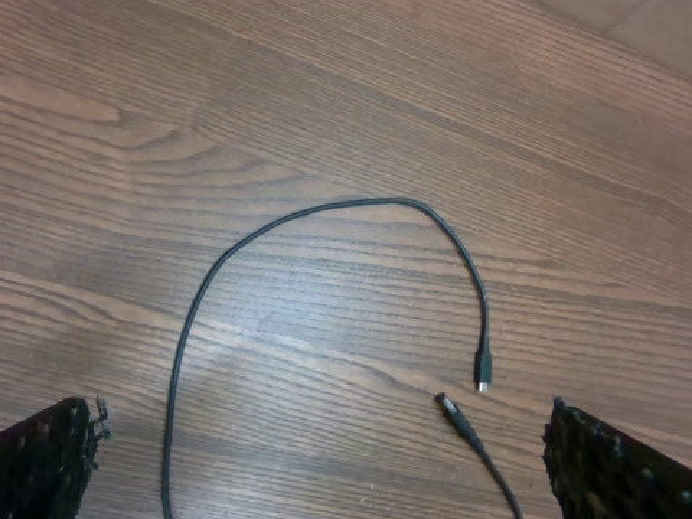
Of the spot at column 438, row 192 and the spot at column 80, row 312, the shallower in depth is the spot at column 80, row 312.
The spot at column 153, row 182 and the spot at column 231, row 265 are 7.7 centimetres apart.
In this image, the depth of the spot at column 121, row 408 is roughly 28.1 centimetres.
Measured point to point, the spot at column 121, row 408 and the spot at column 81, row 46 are 24.4 centimetres apart.
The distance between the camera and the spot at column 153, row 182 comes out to 31.2 centimetres.
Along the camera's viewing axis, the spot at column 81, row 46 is 31.2 centimetres out.
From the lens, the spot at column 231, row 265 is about 31.9 centimetres away.
